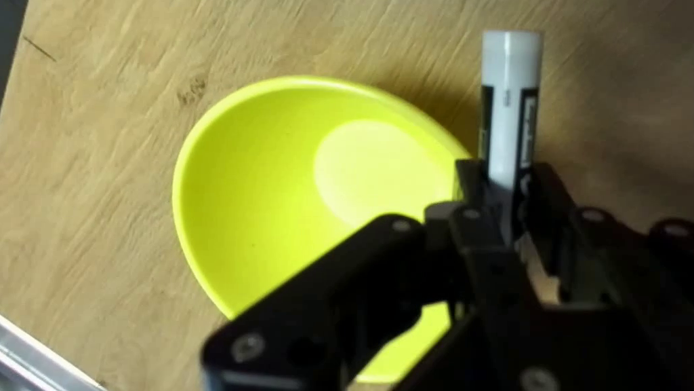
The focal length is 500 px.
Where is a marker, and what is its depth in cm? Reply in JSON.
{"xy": [509, 47], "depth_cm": 14.5}
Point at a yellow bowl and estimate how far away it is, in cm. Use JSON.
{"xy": [314, 154], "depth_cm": 31.0}
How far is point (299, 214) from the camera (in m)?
0.319
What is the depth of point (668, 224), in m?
0.123
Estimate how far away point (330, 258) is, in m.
0.108
